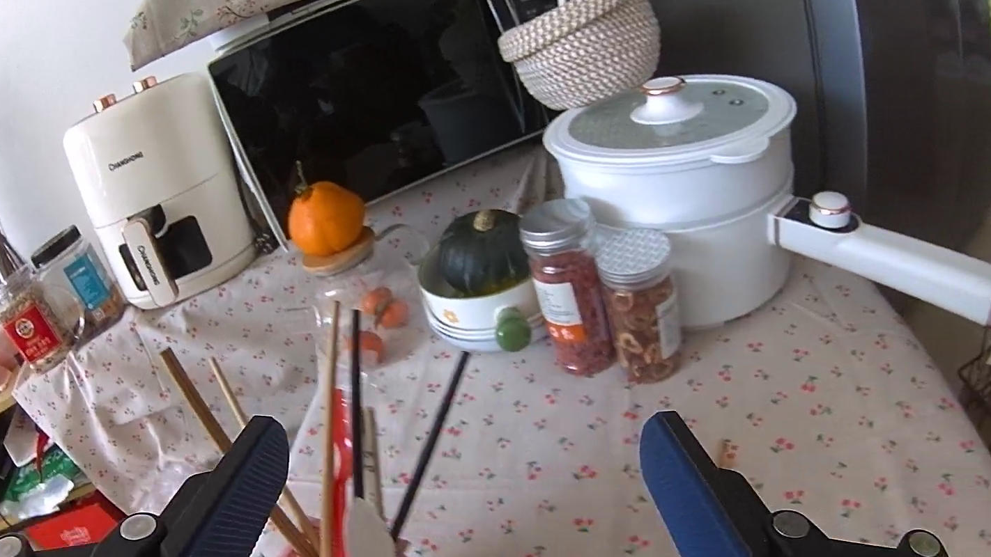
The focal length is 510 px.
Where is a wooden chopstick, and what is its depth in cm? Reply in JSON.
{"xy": [303, 548], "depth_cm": 25.9}
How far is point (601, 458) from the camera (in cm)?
36.7
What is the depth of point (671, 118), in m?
0.41
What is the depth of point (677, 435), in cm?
9.8
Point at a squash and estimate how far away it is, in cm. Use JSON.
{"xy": [326, 215], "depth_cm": 49.2}
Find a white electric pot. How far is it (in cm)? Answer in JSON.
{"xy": [690, 158], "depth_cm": 34.1}
